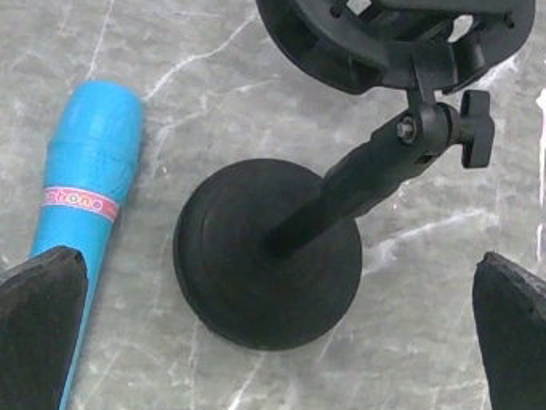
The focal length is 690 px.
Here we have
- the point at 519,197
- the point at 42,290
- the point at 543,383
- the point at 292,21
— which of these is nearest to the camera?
the point at 543,383

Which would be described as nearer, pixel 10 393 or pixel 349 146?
pixel 10 393

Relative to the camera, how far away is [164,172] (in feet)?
1.305

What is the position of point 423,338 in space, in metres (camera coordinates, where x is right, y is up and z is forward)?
(0.091, -0.080, 0.416)

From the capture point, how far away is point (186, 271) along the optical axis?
371 millimetres

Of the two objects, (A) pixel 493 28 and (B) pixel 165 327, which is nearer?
(A) pixel 493 28

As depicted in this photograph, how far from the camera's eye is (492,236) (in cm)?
45.6

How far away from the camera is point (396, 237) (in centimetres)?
43.1

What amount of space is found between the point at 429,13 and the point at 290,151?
206 millimetres

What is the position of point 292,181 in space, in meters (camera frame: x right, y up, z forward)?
(0.012, 0.014, 0.403)

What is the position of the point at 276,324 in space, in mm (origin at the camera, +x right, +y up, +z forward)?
(2, -64, 376)

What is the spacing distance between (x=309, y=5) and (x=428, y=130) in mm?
58

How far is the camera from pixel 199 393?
0.366 metres

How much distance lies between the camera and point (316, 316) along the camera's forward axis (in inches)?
15.18

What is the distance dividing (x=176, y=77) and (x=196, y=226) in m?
0.100

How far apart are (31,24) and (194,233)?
0.155 meters

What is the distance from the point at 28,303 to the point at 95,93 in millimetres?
251

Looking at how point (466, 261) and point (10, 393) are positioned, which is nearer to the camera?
point (10, 393)

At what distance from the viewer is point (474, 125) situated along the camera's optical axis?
9.47 inches

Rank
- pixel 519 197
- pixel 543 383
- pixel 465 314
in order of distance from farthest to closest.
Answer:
pixel 519 197, pixel 465 314, pixel 543 383

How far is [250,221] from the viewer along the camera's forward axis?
38.3 centimetres

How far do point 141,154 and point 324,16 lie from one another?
20.0 cm

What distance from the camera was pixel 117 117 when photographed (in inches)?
13.92
